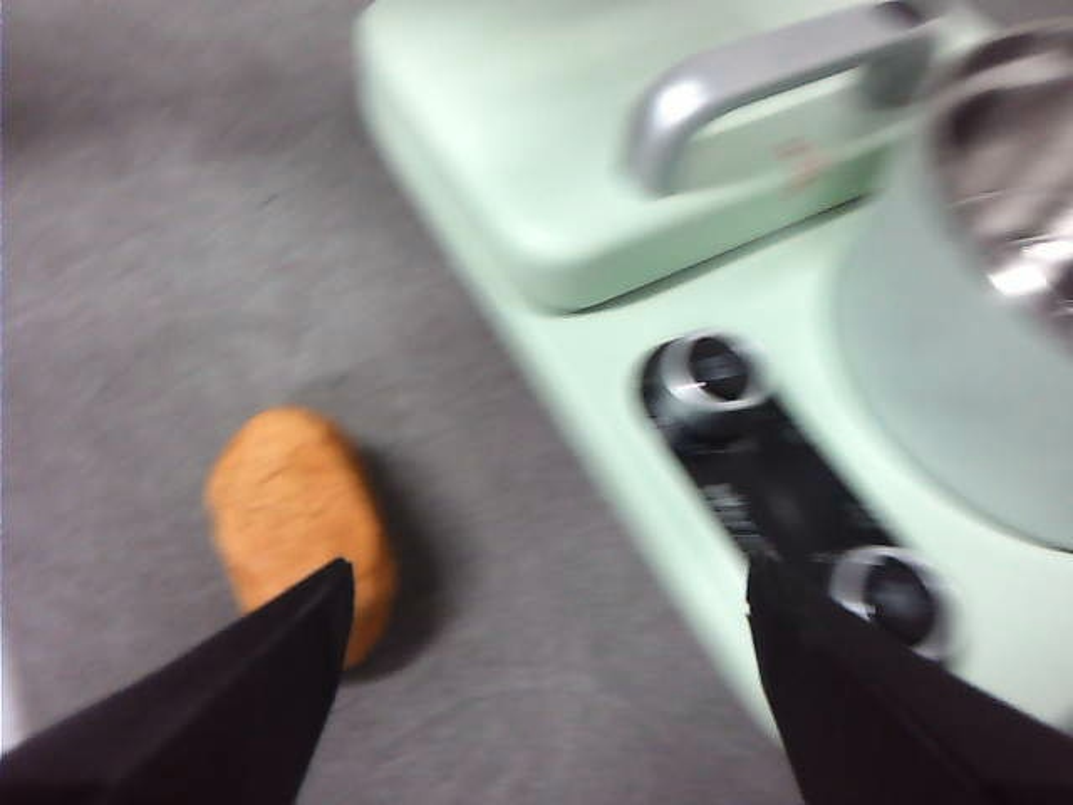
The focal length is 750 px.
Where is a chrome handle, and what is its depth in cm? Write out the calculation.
Location: (884, 37)
Edges: (628, 144), (931, 27)
Size in pixels = √((931 - 628)² + (144 - 27)²) = 325 px
Physical size ≈ 11.6 cm
Depth = focal length · physical size / size in pixels = 750 · 11.6 / 325 = 26.8 cm
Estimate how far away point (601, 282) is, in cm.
26.9
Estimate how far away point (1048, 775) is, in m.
0.066
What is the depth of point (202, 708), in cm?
7.9
